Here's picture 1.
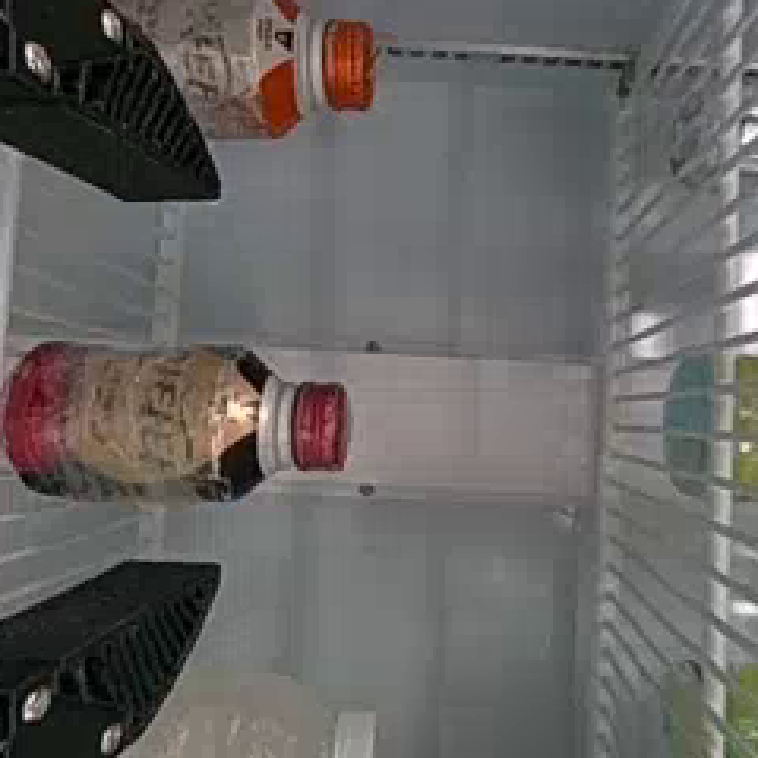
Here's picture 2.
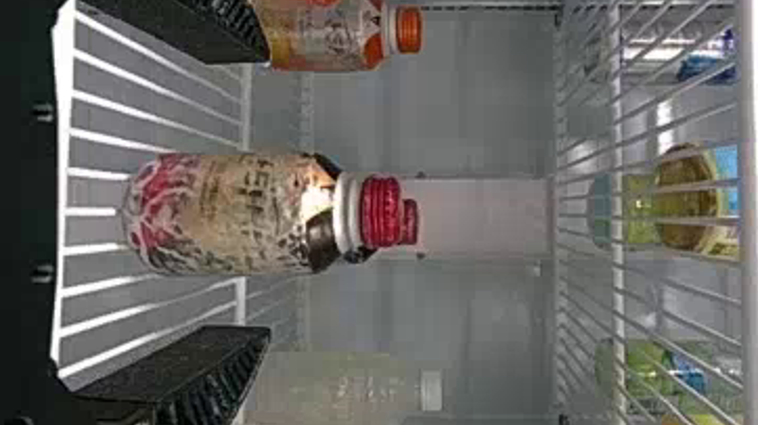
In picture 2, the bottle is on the left.
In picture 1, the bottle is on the left.
